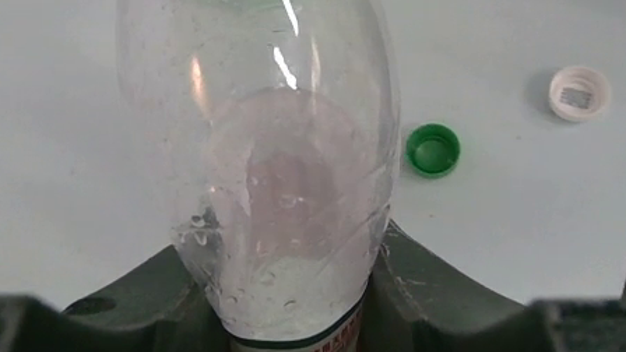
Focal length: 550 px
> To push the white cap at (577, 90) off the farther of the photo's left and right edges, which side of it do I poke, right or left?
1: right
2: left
1
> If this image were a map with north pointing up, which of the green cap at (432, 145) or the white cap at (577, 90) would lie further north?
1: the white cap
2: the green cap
1
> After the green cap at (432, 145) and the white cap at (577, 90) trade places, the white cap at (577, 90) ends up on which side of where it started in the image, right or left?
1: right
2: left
2
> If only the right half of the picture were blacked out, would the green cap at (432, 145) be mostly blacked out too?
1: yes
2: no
1
